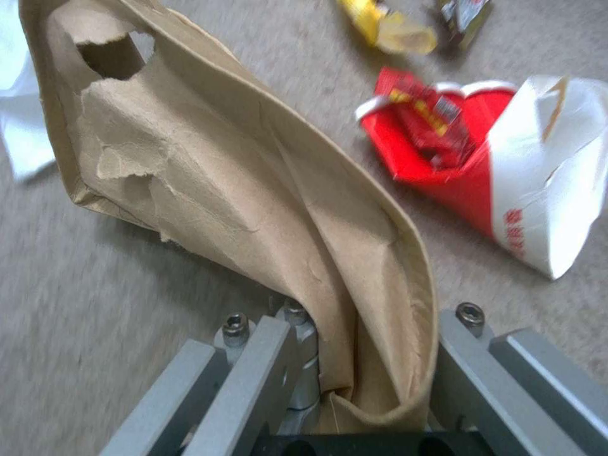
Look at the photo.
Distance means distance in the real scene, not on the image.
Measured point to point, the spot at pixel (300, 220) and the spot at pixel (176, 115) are 0.053 meters apart.
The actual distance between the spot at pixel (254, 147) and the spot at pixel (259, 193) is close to 0.012 meters.
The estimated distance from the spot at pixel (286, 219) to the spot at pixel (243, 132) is 0.027 meters.
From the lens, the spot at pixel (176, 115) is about 0.110 meters away.
